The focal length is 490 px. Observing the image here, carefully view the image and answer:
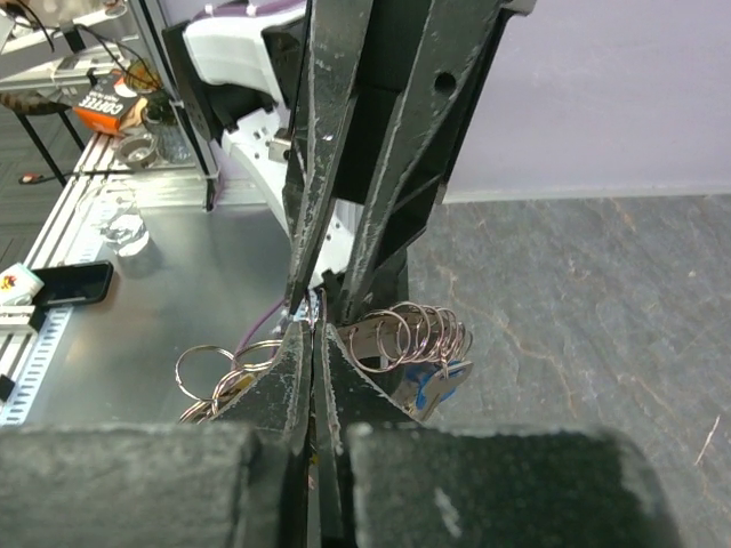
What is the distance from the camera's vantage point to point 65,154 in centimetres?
206.2

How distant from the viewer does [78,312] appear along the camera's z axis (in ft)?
2.269

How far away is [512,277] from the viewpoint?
2.307 ft

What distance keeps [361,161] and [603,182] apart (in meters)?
0.773

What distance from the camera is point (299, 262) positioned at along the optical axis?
14.7 cm

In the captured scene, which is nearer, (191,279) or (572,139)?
(191,279)

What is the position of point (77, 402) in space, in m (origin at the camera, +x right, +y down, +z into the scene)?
(-0.375, 0.167, 0.604)

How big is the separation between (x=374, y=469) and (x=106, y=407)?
675 millimetres

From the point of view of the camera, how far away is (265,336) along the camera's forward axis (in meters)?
0.657

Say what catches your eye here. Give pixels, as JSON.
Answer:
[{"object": "keyring", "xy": [415, 331]}, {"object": "blue tag", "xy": [448, 395]}]

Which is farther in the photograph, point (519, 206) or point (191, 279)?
point (519, 206)

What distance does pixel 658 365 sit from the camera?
615 mm

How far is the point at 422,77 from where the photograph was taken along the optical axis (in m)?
0.158

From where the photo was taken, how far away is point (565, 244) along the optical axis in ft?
2.411

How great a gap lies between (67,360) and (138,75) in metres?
0.468

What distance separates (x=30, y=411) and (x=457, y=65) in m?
0.686

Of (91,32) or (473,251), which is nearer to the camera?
(91,32)

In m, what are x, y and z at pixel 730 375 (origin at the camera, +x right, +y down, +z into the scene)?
(0.420, 0.117, 0.606)
